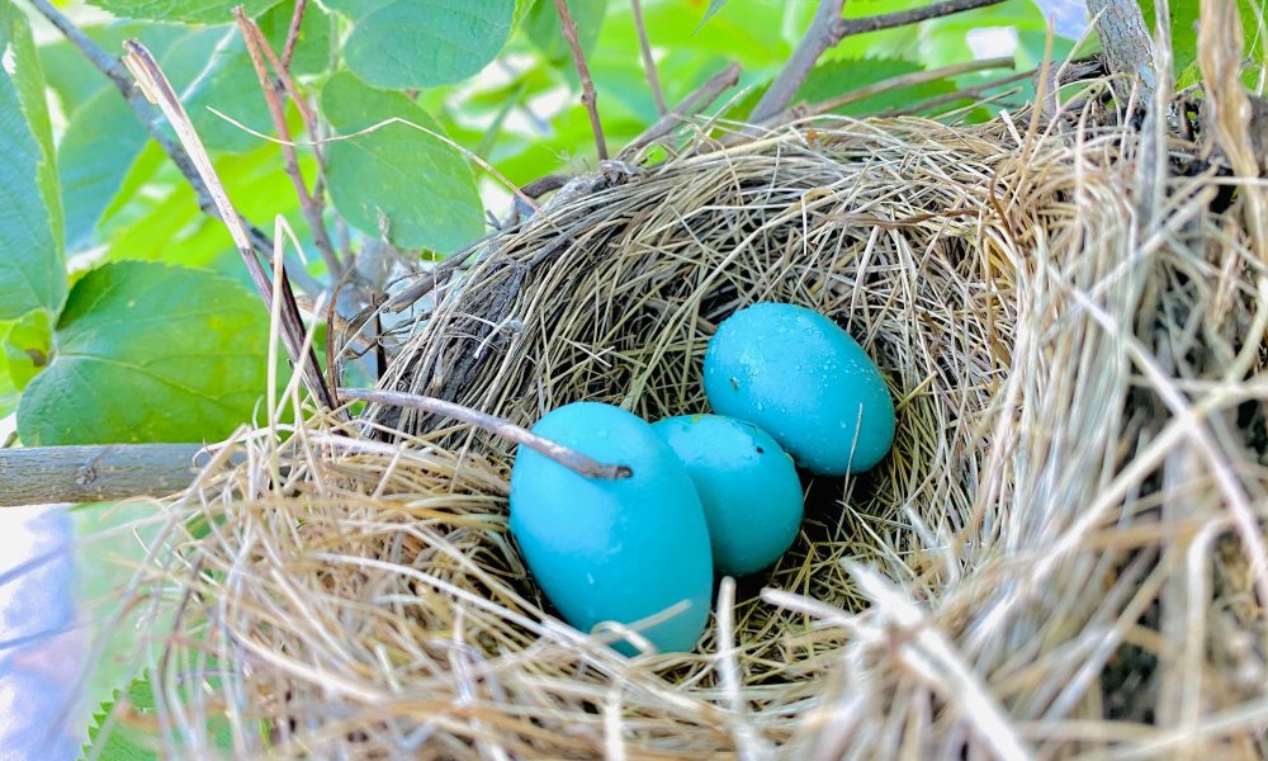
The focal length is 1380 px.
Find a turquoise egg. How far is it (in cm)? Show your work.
Pixel: (613, 526)
Opposite edges: (547, 415), (686, 648)
Size in the image = √((686 - 547)² + (648 - 415)²) = 271 px
Real size ≈ 2.9 cm
Distance = focal length × real size / size in the image = 1380 × 2.9 / 271 = 14.8 cm
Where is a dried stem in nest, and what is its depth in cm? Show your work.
Pixel: (496, 429)
Opposite edges: (341, 388), (630, 474)
Size in the image = √((630 - 341)² + (474 - 388)²) = 302 px
Real size ≈ 3.2 cm
Distance = focal length × real size / size in the image = 1380 × 3.2 / 302 = 14.6 cm
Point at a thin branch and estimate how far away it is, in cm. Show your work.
Pixel: (227, 214)
Opposite edges: (131, 39), (331, 407)
Size in the image = √((331 - 131)² + (407 - 39)²) = 419 px
Real size ≈ 4.5 cm
Distance = focal length × real size / size in the image = 1380 × 4.5 / 419 = 14.8 cm
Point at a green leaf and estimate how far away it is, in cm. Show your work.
Pixel: (150, 360)
Opposite edges: (18, 409), (266, 320)
Size in the image = √((266 - 18)² + (409 - 320)²) = 263 px
Real size ≈ 3.6 cm
Distance = focal length × real size / size in the image = 1380 × 3.6 / 263 = 18.9 cm
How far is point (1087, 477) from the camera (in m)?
0.118
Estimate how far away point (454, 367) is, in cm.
17.2
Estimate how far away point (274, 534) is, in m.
0.137
